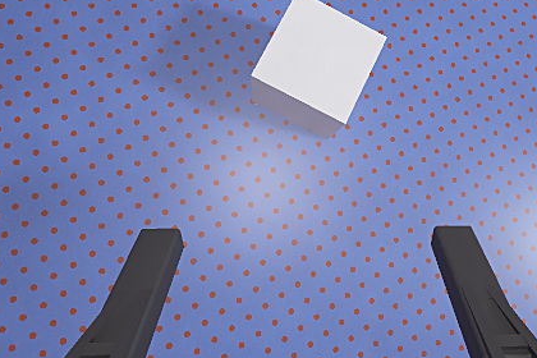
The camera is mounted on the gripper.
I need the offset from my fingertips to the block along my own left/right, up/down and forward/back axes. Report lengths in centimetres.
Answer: 0.3 centimeters right, 1.4 centimeters up and 8.0 centimeters forward, relative to the hand.
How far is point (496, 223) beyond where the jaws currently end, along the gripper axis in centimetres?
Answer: About 7.9 centimeters.
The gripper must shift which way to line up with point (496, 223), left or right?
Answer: For point (496, 223), it's right.
